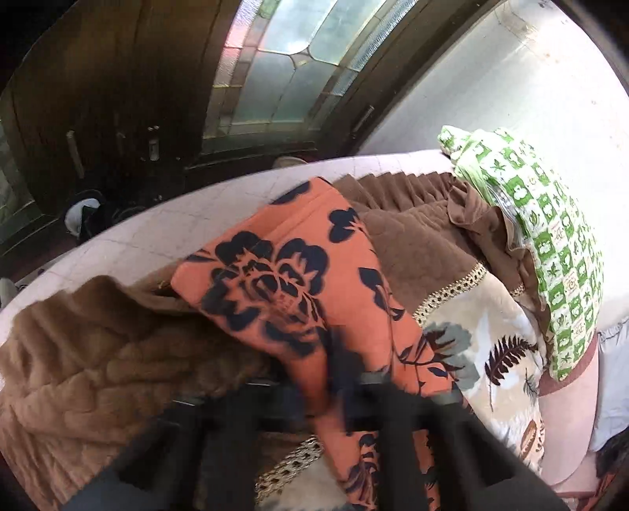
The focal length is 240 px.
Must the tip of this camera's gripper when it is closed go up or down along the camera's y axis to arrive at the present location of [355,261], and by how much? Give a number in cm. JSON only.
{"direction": "up", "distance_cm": 3.9}

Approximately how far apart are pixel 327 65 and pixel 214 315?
589mm

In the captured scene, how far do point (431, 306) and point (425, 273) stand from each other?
2.3 cm

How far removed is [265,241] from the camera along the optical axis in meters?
0.102

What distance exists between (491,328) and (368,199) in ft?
0.631

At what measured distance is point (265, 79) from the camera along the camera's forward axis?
379 mm

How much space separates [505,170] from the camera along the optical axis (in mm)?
248

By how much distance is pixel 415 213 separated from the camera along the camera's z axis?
0.518 ft

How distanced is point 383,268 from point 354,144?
2.573 feet

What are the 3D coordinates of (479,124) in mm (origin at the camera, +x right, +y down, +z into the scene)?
(519, -454, 515)

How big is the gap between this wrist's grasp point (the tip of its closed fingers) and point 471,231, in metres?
0.172

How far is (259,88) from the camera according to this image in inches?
15.64

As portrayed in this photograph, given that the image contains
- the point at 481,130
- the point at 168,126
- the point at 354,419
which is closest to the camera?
the point at 354,419

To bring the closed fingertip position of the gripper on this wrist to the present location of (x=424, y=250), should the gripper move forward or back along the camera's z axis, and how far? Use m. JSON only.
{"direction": "forward", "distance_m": 0.025}

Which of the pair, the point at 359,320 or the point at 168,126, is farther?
the point at 168,126

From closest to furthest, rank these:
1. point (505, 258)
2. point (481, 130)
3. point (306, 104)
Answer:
point (505, 258)
point (481, 130)
point (306, 104)

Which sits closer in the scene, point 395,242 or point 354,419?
point 354,419

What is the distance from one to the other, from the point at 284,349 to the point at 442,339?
0.126 metres

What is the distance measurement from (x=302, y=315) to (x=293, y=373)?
23 millimetres

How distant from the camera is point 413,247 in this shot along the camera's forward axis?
0.152 metres

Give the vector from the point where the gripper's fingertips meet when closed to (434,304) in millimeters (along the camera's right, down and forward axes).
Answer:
(85, -11, 23)

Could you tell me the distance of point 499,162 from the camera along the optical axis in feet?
0.829

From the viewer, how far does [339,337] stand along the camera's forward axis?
96 millimetres

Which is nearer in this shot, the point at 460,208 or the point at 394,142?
the point at 460,208

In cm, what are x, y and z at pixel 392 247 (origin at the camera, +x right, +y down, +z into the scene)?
(4.9, -1.4, 14.5)

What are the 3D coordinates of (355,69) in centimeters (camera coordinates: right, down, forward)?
(10.4, -50.1, 44.0)

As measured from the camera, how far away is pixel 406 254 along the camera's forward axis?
0.149 metres
